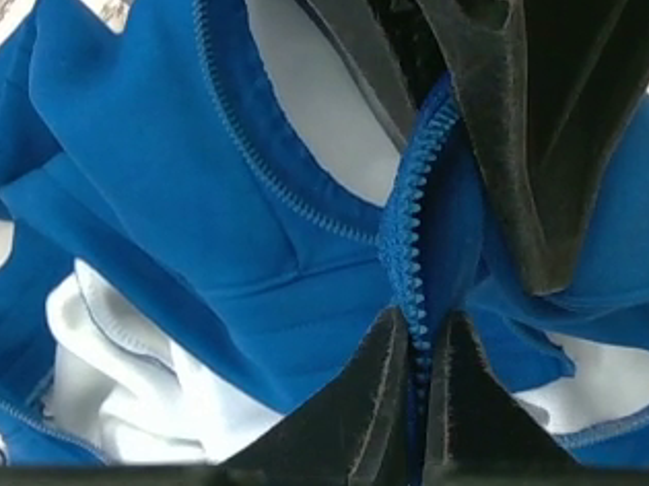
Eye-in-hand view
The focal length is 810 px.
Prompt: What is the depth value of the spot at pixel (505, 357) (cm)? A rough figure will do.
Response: 32 cm from the camera.

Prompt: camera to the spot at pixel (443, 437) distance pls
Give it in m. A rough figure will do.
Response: The depth is 0.09 m.

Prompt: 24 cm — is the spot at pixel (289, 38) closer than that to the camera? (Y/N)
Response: Y

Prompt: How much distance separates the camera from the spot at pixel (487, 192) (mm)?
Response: Estimated at 149 mm.

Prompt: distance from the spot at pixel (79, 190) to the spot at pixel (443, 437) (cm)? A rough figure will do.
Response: That's roughly 37 cm.

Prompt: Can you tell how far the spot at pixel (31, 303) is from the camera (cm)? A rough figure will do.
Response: It's 51 cm away.

